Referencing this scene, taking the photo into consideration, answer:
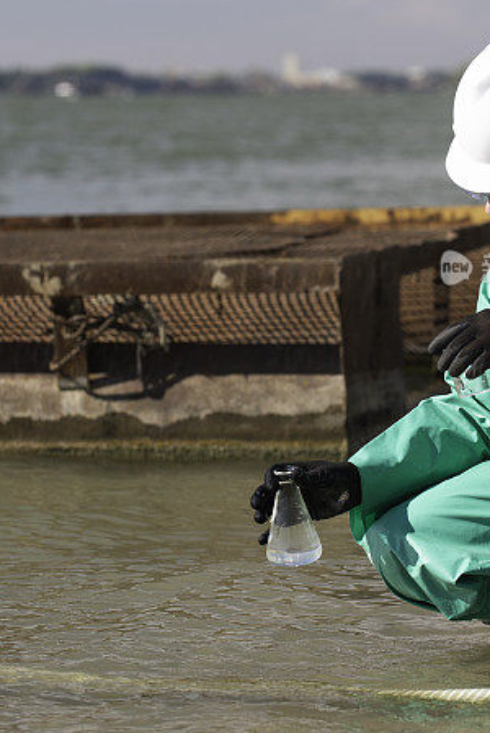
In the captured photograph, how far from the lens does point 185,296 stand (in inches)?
256

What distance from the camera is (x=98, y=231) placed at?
33.6 feet

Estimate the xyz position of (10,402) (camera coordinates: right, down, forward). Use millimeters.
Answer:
(-970, 148, 6868)

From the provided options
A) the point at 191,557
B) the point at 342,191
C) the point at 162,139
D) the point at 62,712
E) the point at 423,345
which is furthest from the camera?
the point at 162,139

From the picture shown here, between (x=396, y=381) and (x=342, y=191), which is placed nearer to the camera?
(x=396, y=381)

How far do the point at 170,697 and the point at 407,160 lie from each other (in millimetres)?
40375

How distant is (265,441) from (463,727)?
10.2 feet

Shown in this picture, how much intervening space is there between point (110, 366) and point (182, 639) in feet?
8.46

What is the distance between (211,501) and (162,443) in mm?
724

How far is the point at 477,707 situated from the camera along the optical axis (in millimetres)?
3614

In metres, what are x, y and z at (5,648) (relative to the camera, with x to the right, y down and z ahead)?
(-0.61, 0.71, 4.24)

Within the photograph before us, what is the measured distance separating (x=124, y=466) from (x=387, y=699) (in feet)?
10.0

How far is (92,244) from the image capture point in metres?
8.88

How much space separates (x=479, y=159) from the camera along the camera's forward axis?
3475mm

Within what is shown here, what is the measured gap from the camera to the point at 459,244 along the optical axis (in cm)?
748

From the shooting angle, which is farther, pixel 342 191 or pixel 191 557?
pixel 342 191

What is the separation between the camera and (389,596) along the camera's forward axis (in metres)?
4.74

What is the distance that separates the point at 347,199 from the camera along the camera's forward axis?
29.2 metres

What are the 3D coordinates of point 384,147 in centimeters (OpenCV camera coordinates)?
(464, -726, 5449)

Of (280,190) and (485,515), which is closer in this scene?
(485,515)

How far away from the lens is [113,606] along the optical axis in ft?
15.2

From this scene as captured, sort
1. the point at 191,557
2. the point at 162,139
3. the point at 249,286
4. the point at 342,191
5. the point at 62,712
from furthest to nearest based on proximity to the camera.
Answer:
1. the point at 162,139
2. the point at 342,191
3. the point at 249,286
4. the point at 191,557
5. the point at 62,712

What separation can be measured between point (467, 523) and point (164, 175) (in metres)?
36.0
